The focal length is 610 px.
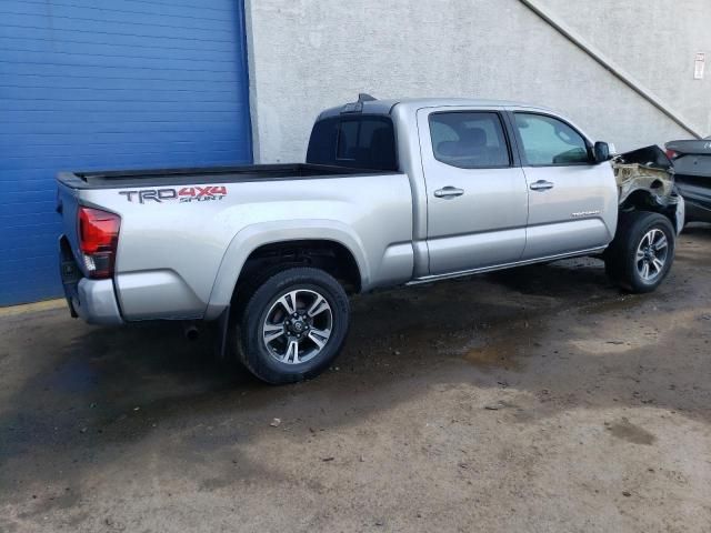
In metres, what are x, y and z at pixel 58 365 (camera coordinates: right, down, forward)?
(-2.25, 0.75, 4.64)

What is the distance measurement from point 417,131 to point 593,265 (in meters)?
3.88

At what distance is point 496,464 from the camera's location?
317 centimetres

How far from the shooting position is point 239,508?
2854mm

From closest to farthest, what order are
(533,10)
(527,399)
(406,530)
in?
(406,530) < (527,399) < (533,10)

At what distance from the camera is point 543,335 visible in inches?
198

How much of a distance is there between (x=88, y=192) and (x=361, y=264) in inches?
70.6

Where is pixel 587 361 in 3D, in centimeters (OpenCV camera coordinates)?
(169, 69, 448)

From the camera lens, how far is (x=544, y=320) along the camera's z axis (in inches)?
213

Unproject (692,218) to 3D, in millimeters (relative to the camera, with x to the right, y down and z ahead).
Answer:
(4709, -675, 8555)

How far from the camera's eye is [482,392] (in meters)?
4.00

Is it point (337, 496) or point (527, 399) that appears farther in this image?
point (527, 399)

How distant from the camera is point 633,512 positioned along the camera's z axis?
9.06 feet

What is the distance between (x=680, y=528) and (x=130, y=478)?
8.54ft

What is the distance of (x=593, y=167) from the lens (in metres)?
5.50

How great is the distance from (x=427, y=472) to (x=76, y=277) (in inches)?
100.0

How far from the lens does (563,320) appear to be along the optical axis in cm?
541

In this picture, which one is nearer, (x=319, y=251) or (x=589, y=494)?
(x=589, y=494)

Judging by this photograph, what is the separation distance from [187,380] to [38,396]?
0.97 metres

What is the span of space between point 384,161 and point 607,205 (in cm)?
231

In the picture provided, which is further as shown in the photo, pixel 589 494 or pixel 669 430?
pixel 669 430

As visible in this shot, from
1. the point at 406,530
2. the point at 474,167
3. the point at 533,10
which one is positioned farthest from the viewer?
the point at 533,10

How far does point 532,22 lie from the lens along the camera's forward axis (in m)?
9.52
